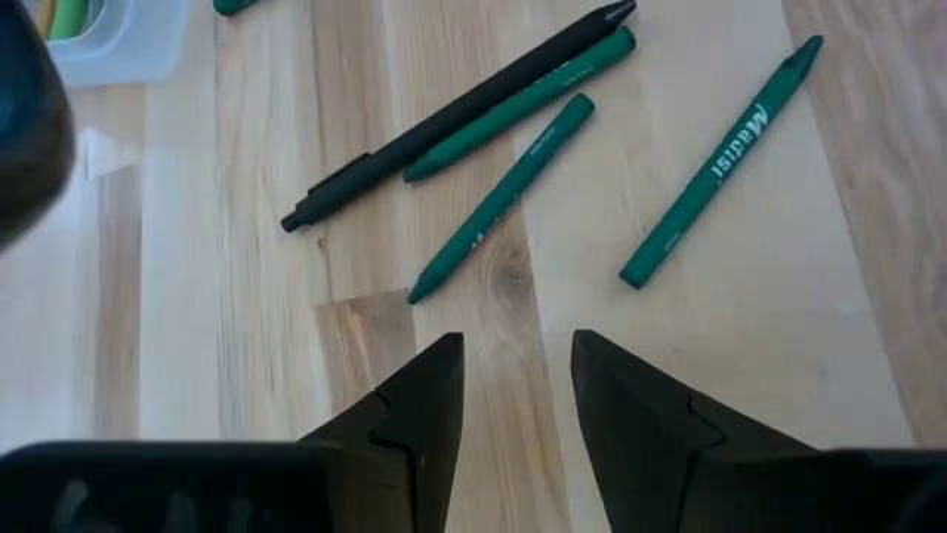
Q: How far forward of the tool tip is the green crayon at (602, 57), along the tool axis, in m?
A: 0.070
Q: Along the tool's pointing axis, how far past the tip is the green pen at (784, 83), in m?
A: 0.049
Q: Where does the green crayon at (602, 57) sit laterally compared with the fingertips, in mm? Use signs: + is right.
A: 30
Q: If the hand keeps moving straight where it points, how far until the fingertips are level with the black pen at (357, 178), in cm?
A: 7.8
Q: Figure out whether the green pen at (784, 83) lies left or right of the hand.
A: right
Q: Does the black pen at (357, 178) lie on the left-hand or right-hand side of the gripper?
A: left
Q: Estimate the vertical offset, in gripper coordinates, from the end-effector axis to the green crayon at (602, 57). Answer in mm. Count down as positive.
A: -68
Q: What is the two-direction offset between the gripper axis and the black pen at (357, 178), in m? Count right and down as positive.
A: (-0.054, -0.028)
